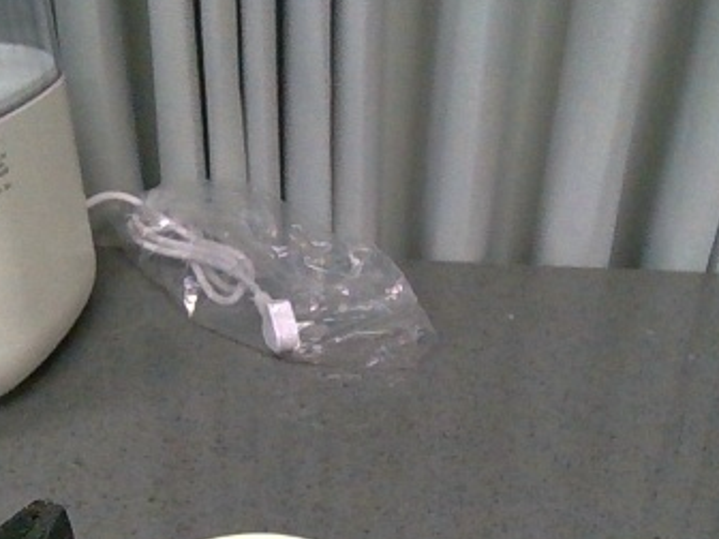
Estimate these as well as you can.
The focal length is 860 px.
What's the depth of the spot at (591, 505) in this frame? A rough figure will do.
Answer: 42cm
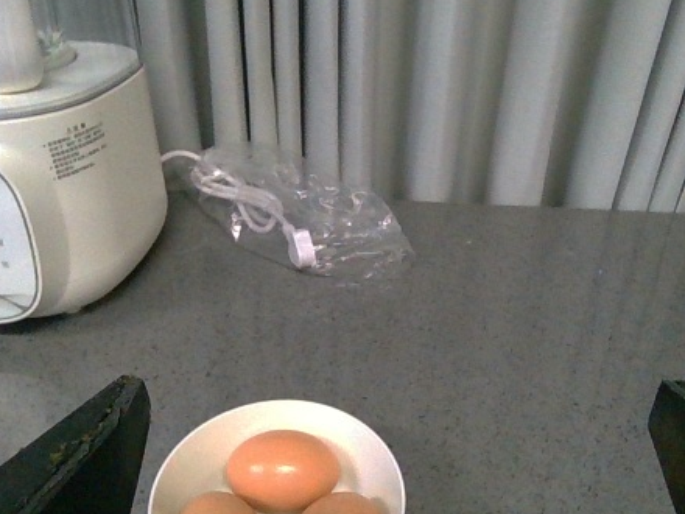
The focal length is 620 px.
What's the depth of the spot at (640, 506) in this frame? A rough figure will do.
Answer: 34cm
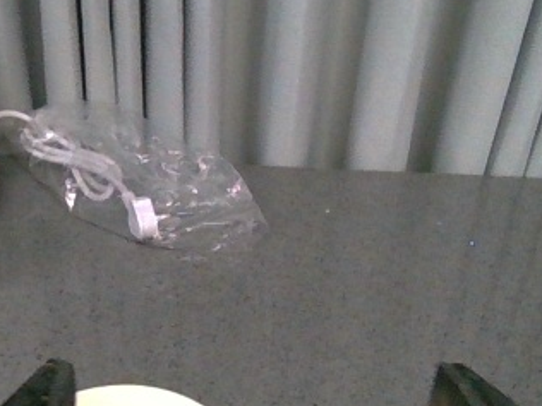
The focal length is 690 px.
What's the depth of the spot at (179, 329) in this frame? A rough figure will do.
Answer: 44cm
